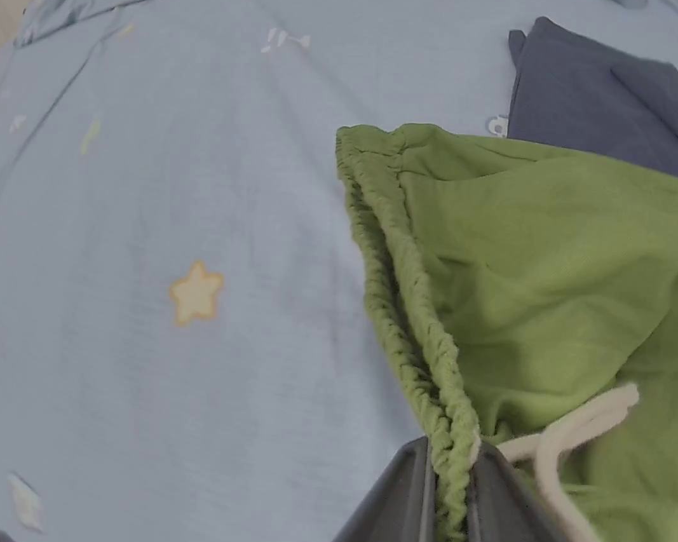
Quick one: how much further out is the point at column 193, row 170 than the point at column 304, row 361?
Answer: 0.066 m
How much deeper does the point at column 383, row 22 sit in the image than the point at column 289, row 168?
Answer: 0.066 m
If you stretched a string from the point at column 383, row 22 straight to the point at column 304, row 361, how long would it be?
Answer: 0.308 m
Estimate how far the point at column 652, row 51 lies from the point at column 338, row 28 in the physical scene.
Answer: 0.363 m
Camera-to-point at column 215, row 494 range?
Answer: 0.142 m
